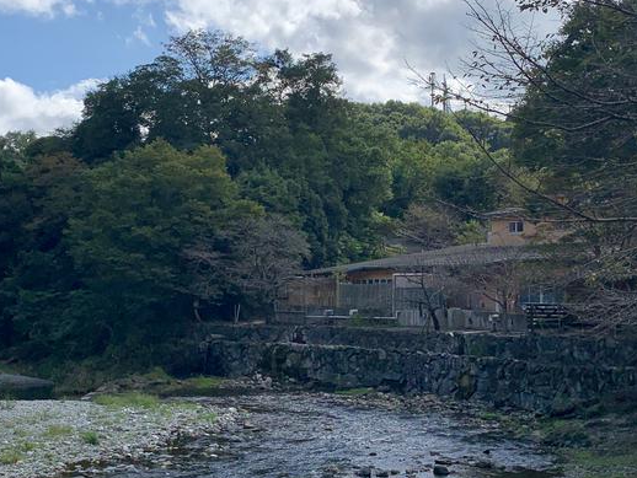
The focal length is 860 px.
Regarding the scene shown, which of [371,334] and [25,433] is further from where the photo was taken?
[371,334]

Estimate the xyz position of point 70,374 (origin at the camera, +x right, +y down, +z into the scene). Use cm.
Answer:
(-1035, 565, 3543)

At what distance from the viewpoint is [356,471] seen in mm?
15219

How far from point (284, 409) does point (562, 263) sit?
32.3 feet

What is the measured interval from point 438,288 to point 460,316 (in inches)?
51.3

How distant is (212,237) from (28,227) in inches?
482

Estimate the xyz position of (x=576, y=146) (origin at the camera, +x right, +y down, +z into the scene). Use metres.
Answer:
(2.82, -1.01, 9.52)

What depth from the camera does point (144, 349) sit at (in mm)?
36949

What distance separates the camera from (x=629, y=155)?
1350 centimetres

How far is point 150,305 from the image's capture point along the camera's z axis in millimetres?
37884

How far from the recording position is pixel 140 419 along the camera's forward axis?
69.5 ft

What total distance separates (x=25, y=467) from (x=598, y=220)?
1179cm

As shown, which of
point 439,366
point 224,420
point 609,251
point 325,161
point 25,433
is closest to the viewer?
point 609,251

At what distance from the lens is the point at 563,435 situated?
18480 millimetres

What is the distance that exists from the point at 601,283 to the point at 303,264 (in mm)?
35935

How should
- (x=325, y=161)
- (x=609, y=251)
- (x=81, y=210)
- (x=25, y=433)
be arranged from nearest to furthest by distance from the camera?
(x=609, y=251) → (x=25, y=433) → (x=81, y=210) → (x=325, y=161)

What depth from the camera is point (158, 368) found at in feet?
115

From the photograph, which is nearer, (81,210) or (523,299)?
(523,299)

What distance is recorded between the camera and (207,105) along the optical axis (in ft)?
158

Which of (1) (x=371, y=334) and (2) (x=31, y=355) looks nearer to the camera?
(1) (x=371, y=334)

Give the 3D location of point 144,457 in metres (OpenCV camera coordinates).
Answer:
(-3.41, 4.29, 16.66)

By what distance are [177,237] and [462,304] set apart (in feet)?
39.8

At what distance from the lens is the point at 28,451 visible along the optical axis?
16.2m
